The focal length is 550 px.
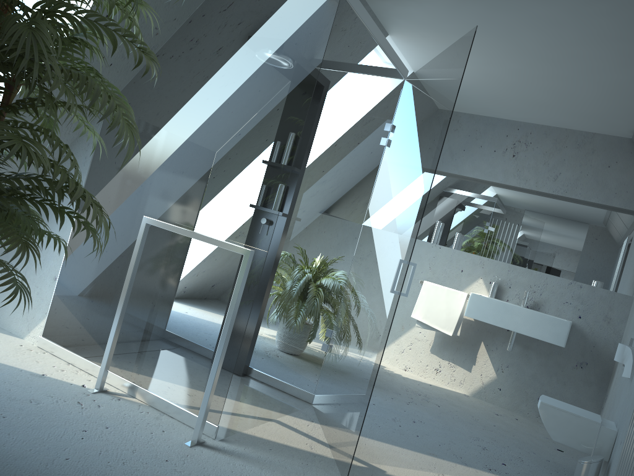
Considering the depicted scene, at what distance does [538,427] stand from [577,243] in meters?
1.59

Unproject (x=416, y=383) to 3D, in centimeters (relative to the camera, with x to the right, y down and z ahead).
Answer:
(86, 126, 474)

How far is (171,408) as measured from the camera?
2.56 meters

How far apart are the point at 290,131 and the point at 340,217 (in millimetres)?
1044

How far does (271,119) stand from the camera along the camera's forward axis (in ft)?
8.25

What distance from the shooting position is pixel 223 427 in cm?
261

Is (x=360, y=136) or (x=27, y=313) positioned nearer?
(x=27, y=313)

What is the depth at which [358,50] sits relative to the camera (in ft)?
12.6

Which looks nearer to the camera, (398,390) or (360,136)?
(360,136)

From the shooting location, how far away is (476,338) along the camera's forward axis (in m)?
4.93

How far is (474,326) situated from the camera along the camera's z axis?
4946mm

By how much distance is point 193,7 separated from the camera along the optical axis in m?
2.77

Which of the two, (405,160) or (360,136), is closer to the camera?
(405,160)

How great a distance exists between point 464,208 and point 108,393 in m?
3.69

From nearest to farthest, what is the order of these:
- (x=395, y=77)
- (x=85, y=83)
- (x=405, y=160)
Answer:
1. (x=85, y=83)
2. (x=405, y=160)
3. (x=395, y=77)

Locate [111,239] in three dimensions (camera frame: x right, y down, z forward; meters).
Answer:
(-1.07, 0.01, 2.85)

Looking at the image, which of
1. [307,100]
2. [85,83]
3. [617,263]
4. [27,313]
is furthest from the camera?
[617,263]

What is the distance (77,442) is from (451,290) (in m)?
3.51

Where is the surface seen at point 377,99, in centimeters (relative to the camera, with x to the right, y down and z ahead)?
(37, -86, 340)

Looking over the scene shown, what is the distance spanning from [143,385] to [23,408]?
1.82ft

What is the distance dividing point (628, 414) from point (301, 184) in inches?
90.2

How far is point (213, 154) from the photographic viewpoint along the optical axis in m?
2.63

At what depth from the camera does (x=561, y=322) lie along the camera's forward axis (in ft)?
14.1
